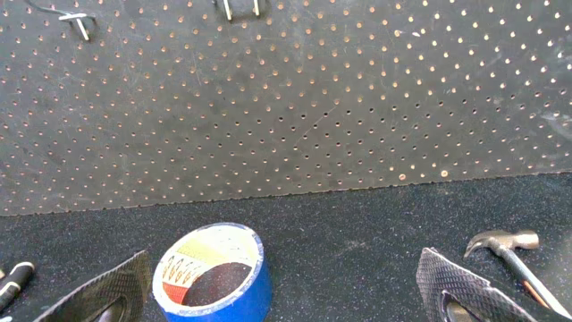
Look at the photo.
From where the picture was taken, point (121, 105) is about 0.340m away.
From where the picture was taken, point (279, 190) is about 0.383m away.
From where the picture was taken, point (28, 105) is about 0.345m away.
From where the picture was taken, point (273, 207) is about 0.370m away.
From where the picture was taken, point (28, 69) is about 0.326m away.
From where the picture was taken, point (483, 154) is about 0.354m away.
